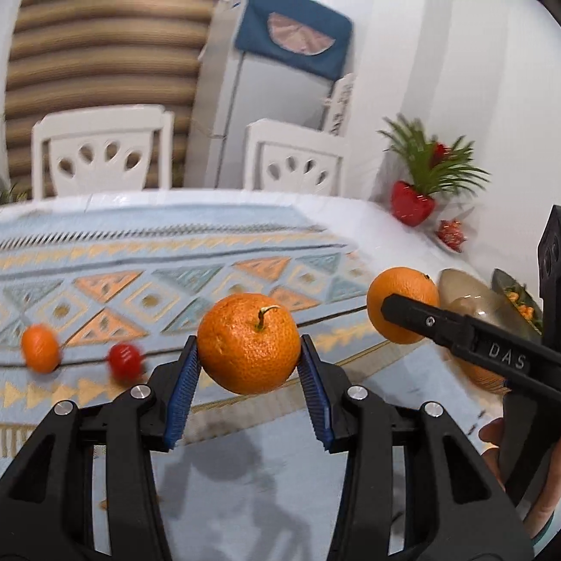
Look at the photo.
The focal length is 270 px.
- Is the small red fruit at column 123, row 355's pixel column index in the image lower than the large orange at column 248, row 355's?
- yes
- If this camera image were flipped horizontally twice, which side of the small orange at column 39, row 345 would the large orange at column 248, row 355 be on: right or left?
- right
